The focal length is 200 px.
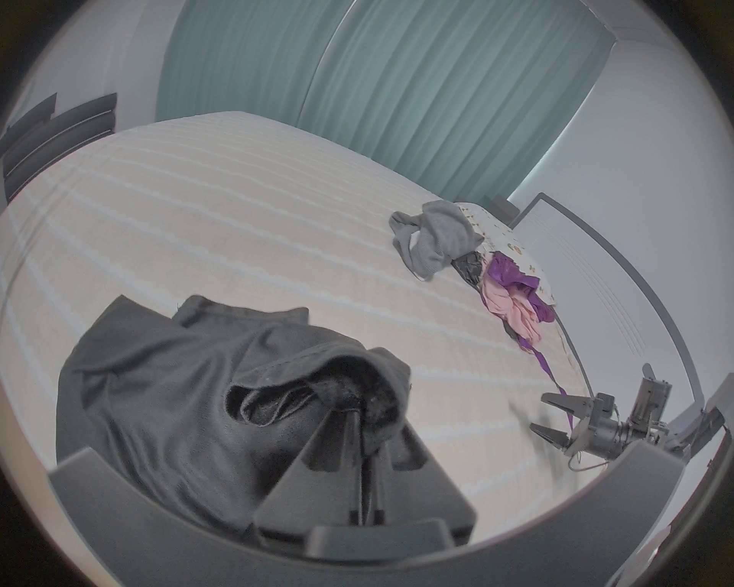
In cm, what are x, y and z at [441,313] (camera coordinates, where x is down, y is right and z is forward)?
(3.4, 13.2, 33.4)

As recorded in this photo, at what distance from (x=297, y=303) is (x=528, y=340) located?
1.676 ft

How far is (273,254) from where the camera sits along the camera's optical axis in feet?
0.823

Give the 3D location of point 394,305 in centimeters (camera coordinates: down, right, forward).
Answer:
(1.8, 4.2, 29.2)

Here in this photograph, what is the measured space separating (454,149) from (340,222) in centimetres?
135.7

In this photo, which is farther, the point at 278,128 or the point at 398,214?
the point at 278,128

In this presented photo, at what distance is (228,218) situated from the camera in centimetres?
25.1

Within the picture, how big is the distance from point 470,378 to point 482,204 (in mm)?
1680

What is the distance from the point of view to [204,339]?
0.137 m

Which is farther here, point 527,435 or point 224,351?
point 527,435

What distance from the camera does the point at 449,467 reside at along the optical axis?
0.547 ft

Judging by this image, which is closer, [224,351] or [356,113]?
[224,351]

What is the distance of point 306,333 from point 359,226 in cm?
28.8

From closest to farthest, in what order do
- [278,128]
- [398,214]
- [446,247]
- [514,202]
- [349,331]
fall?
[349,331], [446,247], [398,214], [278,128], [514,202]

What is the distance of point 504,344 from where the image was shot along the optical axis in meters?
0.372

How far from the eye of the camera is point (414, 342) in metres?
0.264

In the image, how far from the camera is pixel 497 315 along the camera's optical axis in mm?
435

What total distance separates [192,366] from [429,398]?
243mm

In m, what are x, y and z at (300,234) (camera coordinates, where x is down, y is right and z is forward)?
(-0.095, -0.105, 0.301)

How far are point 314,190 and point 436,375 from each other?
44.4 centimetres

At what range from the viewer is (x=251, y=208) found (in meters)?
0.287

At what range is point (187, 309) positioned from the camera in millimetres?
141

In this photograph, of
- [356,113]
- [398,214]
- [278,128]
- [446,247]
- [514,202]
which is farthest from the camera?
[514,202]
